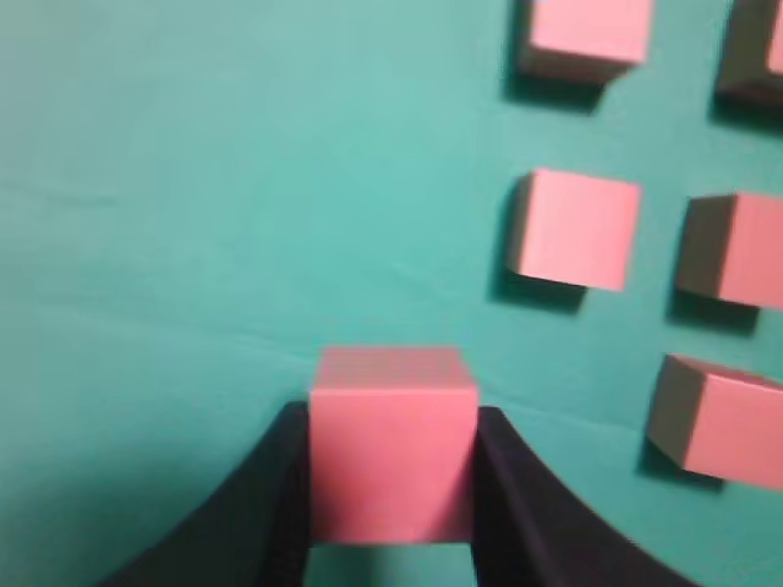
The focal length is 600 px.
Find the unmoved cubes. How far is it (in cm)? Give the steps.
Pixel: (574, 230)
Opposite edges: (512, 219), (633, 239)
Span in the image = sqrt((633 - 512)^2 + (239 - 219)^2) = 123 px
Actual span: about 3.6 cm
Distance from the camera = focal length * actual span / span in the image = 600 * 3.6 / 123 = 17.6 cm
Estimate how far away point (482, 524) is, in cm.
10.5
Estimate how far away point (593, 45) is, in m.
0.165
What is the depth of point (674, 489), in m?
0.212
